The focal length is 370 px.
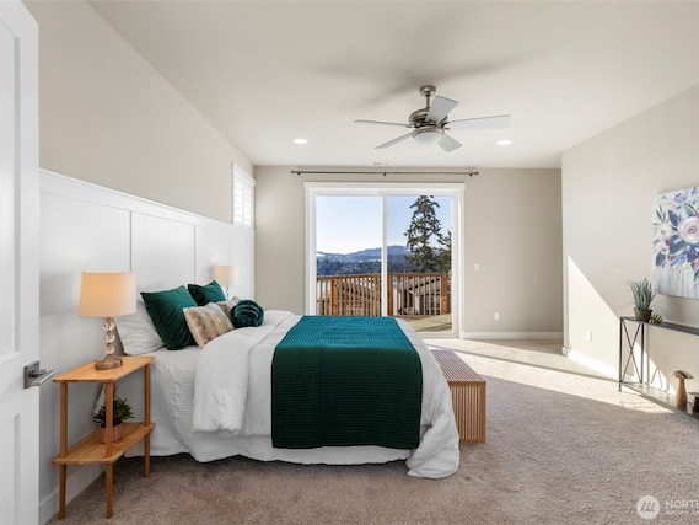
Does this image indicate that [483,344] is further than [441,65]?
Yes

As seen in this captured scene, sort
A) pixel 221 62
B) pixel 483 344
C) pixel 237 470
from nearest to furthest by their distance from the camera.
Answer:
1. pixel 237 470
2. pixel 221 62
3. pixel 483 344

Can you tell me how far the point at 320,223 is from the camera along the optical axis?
5.85 m

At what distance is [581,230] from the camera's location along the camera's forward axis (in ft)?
14.7

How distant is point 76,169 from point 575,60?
3352 mm

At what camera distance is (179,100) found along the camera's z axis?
3232 mm

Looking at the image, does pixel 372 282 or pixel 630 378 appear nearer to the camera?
pixel 630 378

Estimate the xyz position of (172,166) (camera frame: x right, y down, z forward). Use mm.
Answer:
(-1513, -822, 3164)

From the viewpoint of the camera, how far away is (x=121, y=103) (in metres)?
2.45

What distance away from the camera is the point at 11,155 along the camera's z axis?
1.12 meters

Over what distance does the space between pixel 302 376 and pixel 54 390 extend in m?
1.27

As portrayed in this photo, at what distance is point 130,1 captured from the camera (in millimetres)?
2088

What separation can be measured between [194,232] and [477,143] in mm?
3436

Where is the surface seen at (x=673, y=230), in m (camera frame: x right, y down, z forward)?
(2.90, -0.29, 3.21)

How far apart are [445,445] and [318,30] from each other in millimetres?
2673

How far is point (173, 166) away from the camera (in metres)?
3.19

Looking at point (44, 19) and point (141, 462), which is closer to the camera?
point (44, 19)

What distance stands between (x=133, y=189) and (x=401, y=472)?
258 centimetres

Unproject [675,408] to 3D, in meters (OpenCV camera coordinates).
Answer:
(2.68, 1.20, 2.96)

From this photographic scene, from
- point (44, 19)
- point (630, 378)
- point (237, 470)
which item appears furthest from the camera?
point (630, 378)

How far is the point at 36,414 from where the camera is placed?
1.23 metres

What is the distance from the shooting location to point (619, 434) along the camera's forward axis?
2.66m

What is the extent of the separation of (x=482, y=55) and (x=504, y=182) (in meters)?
3.51
